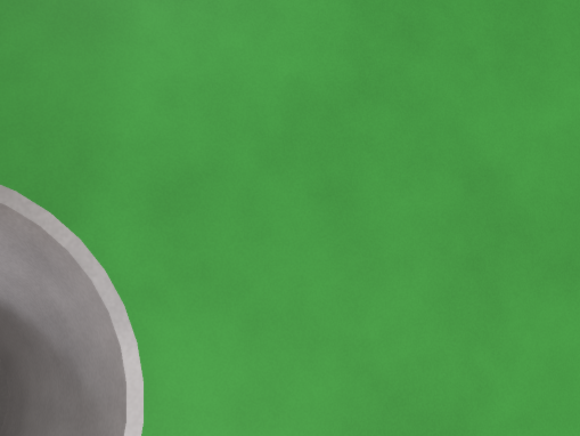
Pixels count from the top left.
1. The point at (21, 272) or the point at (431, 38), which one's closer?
point at (21, 272)
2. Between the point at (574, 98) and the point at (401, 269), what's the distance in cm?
11.6
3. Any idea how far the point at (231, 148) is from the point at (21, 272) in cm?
12.3
